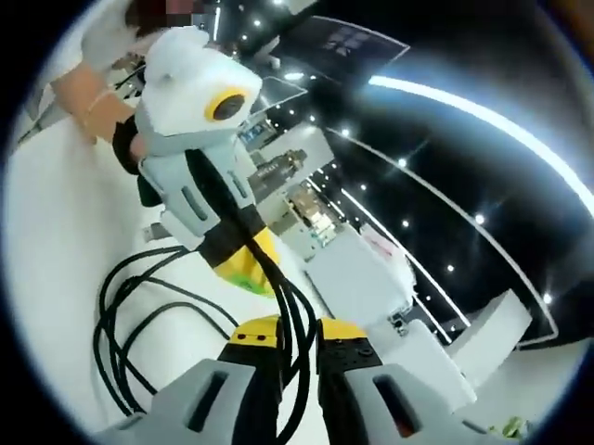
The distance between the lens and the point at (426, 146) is 7.9 ft.
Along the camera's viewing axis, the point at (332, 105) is 12.6 ft out.
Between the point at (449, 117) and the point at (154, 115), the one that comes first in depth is the point at (154, 115).
